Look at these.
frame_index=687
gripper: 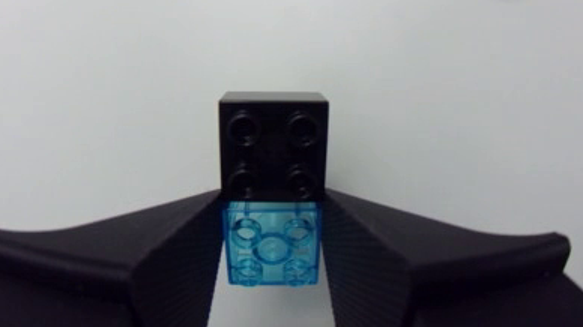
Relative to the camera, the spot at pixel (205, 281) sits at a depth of three inches.
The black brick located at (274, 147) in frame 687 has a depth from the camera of four inches.
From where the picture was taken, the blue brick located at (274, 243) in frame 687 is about four inches away.
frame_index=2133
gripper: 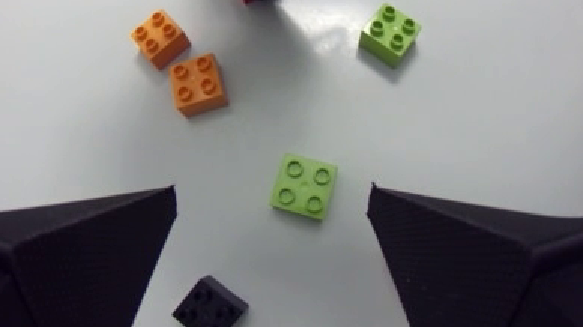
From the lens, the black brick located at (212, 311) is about seven inches away.
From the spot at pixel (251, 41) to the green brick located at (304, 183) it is four inches.
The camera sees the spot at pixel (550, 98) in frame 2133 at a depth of eight inches.
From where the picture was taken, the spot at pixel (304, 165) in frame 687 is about four inches away.
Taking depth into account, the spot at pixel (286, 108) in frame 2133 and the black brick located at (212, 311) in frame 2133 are five inches apart.
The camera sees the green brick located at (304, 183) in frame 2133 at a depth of seven inches.
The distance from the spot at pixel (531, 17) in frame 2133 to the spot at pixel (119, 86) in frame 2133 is fourteen inches.
